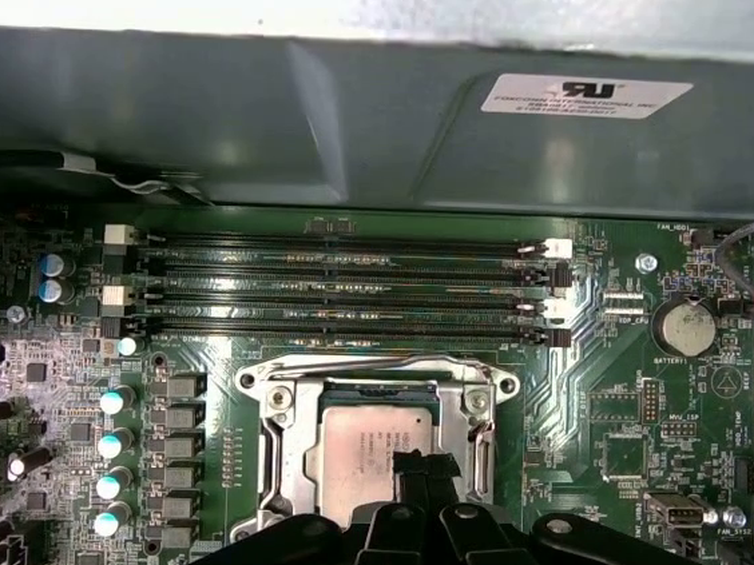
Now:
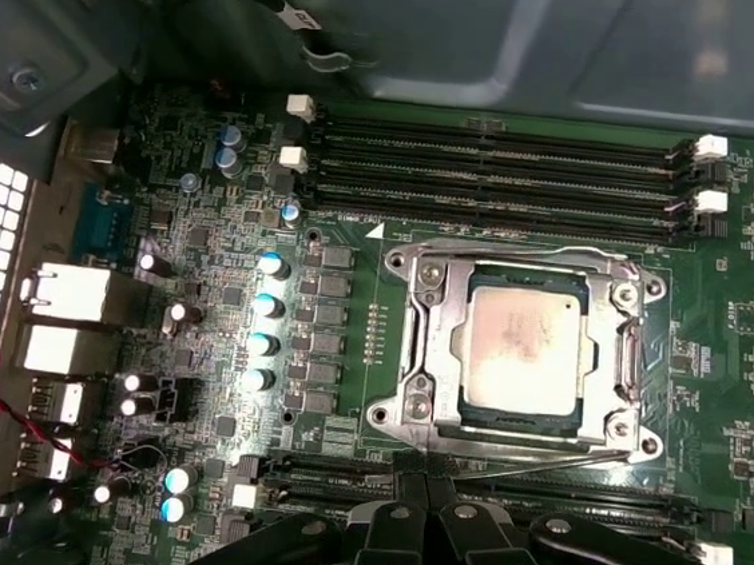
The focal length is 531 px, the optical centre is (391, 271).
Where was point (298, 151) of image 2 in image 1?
[121, 290]
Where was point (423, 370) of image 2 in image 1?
[279, 495]
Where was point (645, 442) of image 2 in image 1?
hidden
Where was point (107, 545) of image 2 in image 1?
out of view
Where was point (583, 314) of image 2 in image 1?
[435, 425]
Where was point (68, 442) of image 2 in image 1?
out of view
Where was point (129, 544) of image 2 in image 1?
out of view
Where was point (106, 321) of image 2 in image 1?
out of view
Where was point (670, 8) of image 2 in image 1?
[476, 164]
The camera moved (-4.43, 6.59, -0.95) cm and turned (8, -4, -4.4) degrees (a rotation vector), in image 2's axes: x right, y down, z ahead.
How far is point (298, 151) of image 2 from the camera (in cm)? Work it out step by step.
Match in image 1: (121, 290)
Lens distortion: small
Corrected for the turn = (121, 290) rotated by (-8, 4, 4.4) degrees = (160, 344)
Parallax in y = 344 - 151 = 193 px
Pixels from centre = 344 - 271 = 73 px
Depth = (focal length · move down - pixels from centre · move ahead) / parallax = (531 · 6.59 - 73 · (-0.95)) / 193 = (3499.29 - (-69.35)) / 193 = 3568.64 / 193 = 18.5 cm
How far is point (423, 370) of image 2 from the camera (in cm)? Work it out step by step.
Match in image 1: (279, 495)
Lens distortion: small
Corrected for the turn = (279, 495) rotated by (-8, 4, 4.4) degrees = (290, 576)
Parallax in y = 576 - 370 = 206 px
Pixels from centre = 576 - 271 = 305 px
Depth = (focal length · move down - pixels from centre · move ahead) / parallax = (531 · 6.59 - 305 · (-0.95)) / 206 = (3499.29 - (-289.75)) / 206 = 3789.04 / 206 = 18.4 cm
